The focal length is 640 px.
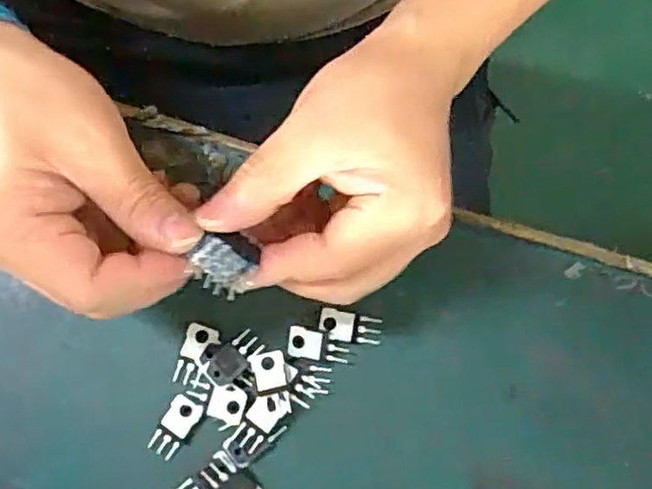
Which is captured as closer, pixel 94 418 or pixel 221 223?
pixel 221 223

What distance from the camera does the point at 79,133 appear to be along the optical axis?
24.6 centimetres

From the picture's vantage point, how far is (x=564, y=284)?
0.317 meters

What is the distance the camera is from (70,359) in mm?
330

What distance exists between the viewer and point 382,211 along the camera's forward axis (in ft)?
0.806

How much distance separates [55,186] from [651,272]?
28.0 centimetres

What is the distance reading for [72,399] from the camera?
327 millimetres

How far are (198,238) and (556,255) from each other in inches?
7.09

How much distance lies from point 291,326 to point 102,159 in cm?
12.4

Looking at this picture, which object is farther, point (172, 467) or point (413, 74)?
point (172, 467)

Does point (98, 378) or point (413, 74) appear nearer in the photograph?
point (413, 74)

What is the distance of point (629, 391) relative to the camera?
311 millimetres

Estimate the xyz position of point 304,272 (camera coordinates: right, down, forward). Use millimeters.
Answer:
(-8, 11, 258)

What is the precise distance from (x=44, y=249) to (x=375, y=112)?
0.134m

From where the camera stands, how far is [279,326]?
0.322 metres

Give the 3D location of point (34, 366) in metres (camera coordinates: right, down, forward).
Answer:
(-0.147, 0.062, 0.332)

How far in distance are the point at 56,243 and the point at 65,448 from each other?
0.450ft

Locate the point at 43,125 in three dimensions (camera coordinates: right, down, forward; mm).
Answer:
(-104, -44, 241)

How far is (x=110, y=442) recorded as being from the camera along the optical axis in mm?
321

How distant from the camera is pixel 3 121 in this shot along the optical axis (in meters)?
0.239

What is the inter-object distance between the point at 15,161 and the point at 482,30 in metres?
0.202
